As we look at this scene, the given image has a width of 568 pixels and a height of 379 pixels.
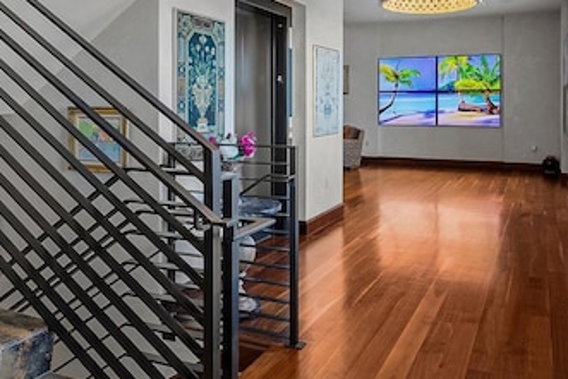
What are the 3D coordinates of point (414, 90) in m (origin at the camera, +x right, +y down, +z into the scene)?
(2.63, -2.02, 10.68)

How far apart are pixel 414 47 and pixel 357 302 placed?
320 inches

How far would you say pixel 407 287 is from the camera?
3776 millimetres

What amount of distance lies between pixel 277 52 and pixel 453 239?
2.41 m

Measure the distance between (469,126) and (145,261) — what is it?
963 cm

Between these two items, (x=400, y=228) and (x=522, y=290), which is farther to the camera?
(x=400, y=228)

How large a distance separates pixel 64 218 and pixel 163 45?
6.61 ft

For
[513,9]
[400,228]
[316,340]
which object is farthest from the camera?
[513,9]

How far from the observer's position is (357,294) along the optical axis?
12.1 feet

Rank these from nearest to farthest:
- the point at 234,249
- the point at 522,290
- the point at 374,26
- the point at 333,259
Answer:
the point at 234,249 < the point at 522,290 < the point at 333,259 < the point at 374,26

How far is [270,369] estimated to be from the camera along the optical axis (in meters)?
2.72

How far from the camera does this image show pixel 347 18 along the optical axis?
10.1m

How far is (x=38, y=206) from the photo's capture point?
401 cm

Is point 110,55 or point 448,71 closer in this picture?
point 110,55

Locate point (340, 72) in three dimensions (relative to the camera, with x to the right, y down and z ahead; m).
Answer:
(0.64, -1.32, 5.98)

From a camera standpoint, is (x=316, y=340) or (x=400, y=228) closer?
(x=316, y=340)

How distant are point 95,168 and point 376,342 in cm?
207

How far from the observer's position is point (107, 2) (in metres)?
3.26

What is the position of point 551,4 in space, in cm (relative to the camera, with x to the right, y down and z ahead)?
(446, -308, 859)

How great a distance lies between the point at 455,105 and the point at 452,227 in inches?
214

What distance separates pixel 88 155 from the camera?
11.9ft

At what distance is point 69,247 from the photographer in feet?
6.04

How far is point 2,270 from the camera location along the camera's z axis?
179 centimetres
